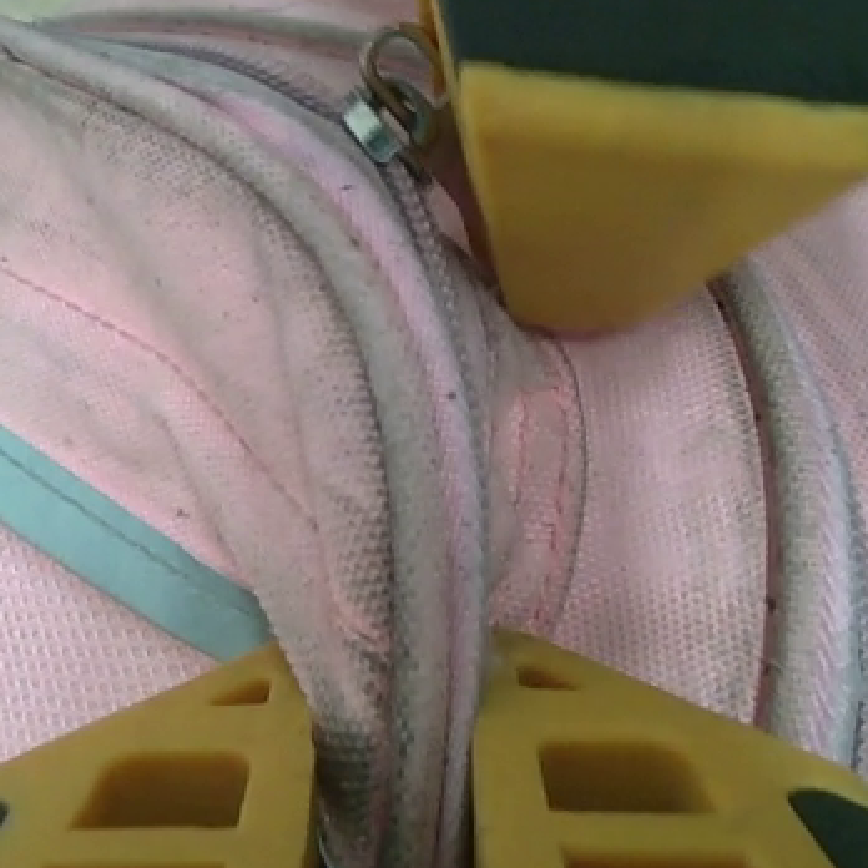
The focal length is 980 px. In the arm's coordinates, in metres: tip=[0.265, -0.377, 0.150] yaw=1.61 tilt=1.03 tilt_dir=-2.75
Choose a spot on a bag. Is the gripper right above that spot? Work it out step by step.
Bag: at (98, 382)
Where the gripper would land: (387, 680)
Offset right in the picture ≈ -0.031 m
Offset up in the picture ≈ 0.033 m
Picture right, in the arm's axes = (cos(yaw), sin(yaw)) = (cos(1.61), sin(1.61)) = (-0.039, 0.999)
Picture up, in the arm's axes = (-sin(yaw), cos(yaw)) = (-0.999, -0.039)
Move = offset right × picture right + offset up × picture up = -0.031 × (-0.039, 0.999) + 0.033 × (-0.999, -0.039) = (-0.032, -0.032) m
New position = tip + move = (0.265, -0.377) + (-0.032, -0.032) = (0.233, -0.409) m
Length of the move = √((-0.032)² + (-0.032)²) = 0.045 m
Lined up (within 0.02 m)? 0.045 ≥ 0.02, so no
